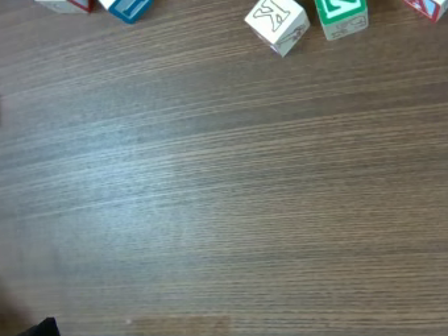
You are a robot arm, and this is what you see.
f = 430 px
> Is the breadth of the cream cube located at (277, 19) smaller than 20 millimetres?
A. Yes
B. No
B
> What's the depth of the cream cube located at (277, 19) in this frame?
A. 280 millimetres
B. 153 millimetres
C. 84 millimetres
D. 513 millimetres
A
